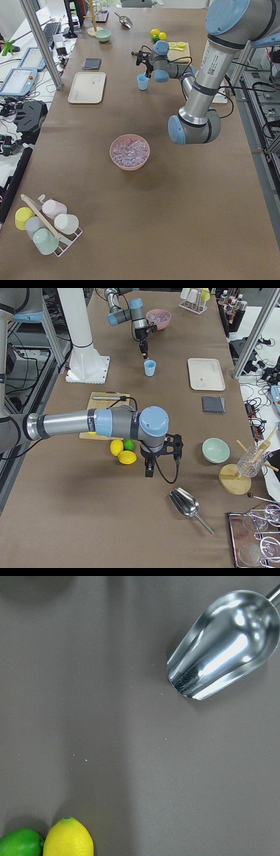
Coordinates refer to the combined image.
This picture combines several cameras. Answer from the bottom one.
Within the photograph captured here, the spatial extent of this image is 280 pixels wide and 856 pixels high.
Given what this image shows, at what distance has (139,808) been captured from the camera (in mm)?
381

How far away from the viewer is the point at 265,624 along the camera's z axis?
13.21 inches

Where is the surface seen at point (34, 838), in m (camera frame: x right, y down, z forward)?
(-0.144, 0.167, 0.361)

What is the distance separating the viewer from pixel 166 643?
1.227 ft

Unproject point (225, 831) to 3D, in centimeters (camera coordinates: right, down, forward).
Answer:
(11.7, 15.9, 37.4)

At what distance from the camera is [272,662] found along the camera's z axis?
1.202 ft

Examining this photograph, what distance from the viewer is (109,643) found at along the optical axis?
1.242 ft

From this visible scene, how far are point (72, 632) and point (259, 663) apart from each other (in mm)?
255

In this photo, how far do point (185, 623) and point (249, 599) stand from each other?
83 millimetres

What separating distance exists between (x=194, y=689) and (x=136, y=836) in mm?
220

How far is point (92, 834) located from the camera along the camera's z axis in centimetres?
38.5

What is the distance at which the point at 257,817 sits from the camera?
37.1cm

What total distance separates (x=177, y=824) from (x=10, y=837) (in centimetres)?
22.7

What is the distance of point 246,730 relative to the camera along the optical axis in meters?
0.37
